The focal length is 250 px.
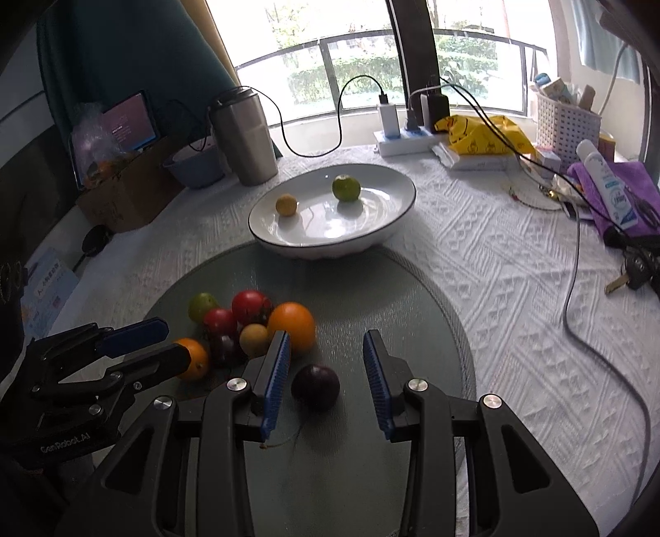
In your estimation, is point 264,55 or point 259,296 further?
point 264,55

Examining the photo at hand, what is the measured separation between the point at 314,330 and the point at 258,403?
0.303 feet

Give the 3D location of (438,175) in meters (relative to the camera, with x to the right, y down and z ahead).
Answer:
(0.151, -0.127, 0.301)

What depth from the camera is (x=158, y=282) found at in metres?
0.277

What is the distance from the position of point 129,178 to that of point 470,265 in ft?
1.799

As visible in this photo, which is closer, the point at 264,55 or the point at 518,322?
the point at 518,322

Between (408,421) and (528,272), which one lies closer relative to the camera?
(408,421)

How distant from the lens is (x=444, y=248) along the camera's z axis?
0.210 meters

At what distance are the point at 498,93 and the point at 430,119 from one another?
1896mm

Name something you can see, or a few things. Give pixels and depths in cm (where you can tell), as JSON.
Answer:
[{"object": "small yellow fruit", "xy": [286, 205], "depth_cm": 28.1}, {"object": "white bowl", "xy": [396, 215]}, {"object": "lone dark plum", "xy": [316, 386], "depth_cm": 12.9}]

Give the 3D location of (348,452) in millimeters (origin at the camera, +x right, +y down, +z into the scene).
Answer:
(13, 103, 116)

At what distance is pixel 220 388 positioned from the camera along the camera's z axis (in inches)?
2.93

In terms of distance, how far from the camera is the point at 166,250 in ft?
1.077

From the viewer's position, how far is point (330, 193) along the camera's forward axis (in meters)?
0.309

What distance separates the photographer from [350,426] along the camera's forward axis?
0.417 feet

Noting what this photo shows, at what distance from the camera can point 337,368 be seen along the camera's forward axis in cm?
15.7

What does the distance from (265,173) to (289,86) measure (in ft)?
5.636

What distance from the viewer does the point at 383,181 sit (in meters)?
0.282
